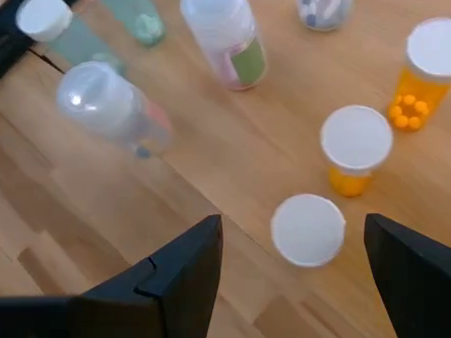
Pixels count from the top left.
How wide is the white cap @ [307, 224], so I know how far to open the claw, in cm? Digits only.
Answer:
2.5
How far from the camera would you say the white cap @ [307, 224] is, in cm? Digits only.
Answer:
11.7
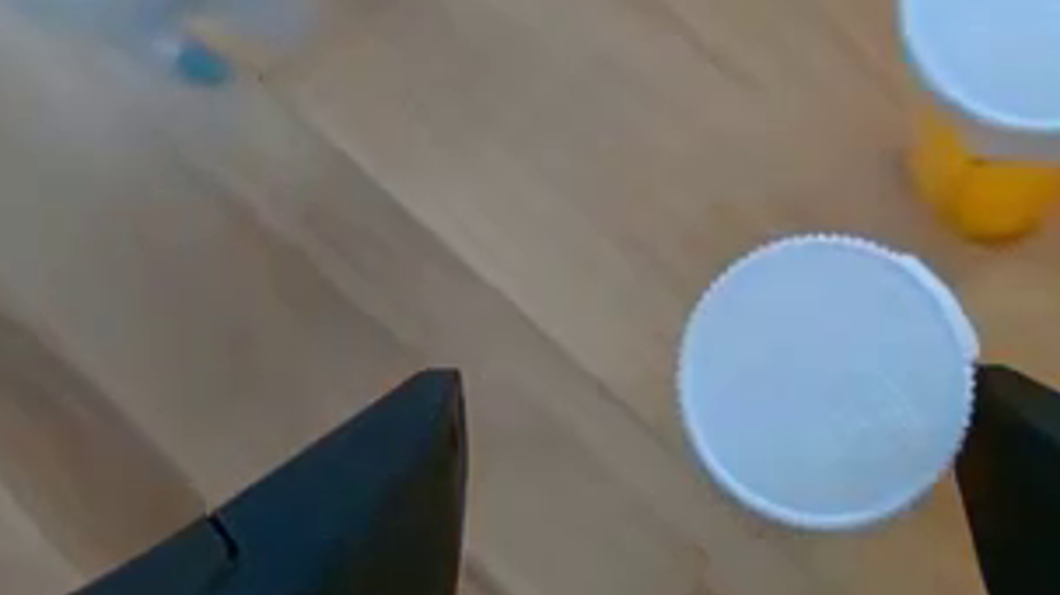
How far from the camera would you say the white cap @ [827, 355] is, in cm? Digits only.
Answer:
9.9
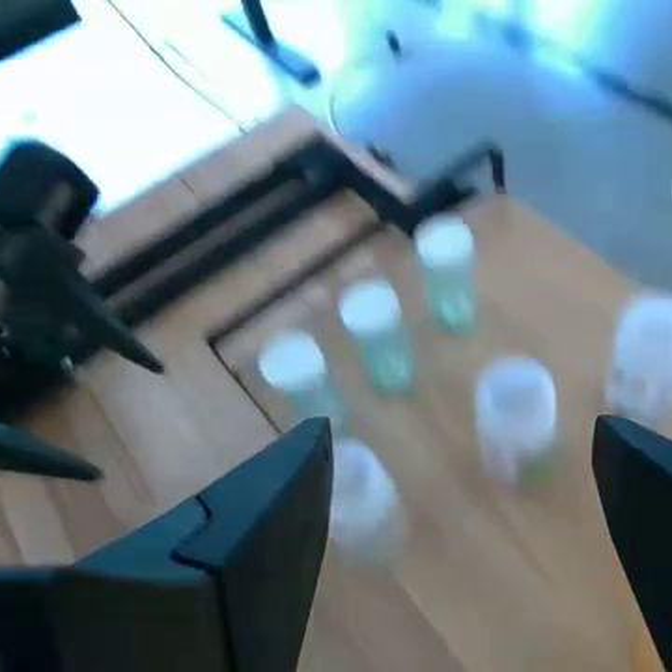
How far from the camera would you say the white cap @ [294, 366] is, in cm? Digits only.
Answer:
25.7
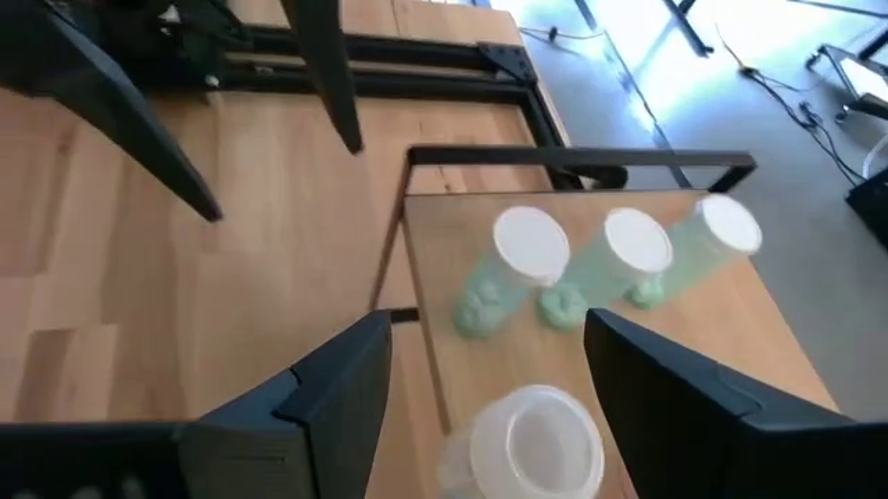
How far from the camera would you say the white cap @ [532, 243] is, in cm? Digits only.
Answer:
14.3
